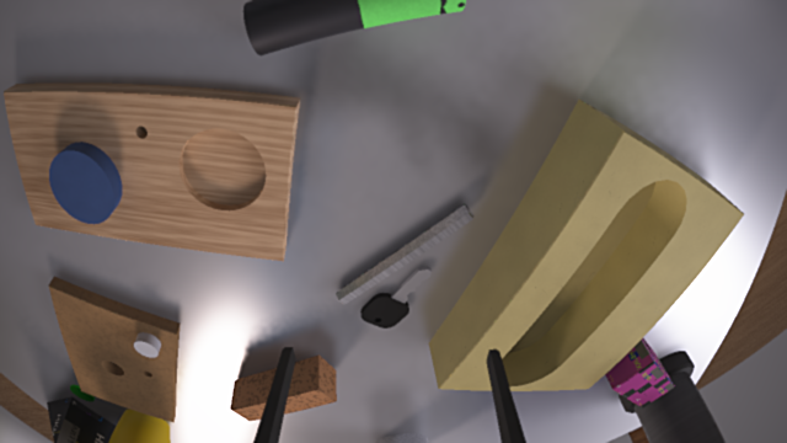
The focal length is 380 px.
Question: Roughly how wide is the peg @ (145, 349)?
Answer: 1.6 cm

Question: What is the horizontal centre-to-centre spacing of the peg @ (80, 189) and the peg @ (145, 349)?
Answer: 10.8 cm

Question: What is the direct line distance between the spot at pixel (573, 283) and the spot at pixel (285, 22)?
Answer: 18.6 cm

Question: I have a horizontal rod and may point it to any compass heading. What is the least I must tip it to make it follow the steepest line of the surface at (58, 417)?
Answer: 89 degrees

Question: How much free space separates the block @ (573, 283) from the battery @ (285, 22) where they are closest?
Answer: 6.4 cm

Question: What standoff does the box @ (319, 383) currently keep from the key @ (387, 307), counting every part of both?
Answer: 4.3 cm

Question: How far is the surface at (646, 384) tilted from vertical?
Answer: 90 degrees

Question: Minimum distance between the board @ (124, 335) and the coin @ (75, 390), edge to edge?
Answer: 1.2 cm

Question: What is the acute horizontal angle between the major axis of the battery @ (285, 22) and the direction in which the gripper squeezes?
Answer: 11 degrees

